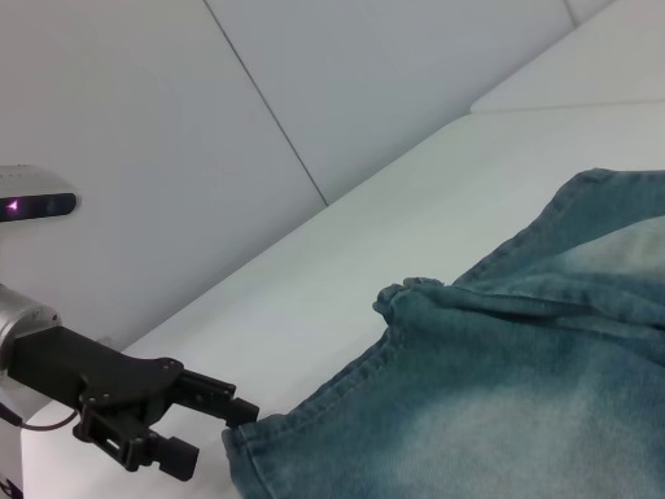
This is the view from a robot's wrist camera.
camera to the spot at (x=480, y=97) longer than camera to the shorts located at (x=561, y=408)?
Yes.
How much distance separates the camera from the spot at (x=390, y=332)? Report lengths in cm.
About 49.4 cm.
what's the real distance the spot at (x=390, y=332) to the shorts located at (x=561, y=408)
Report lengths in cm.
About 15.0 cm.
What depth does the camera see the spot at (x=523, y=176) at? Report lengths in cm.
About 66.6 cm.
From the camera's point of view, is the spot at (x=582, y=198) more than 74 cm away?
No.
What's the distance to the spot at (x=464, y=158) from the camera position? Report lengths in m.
About 0.788 m.
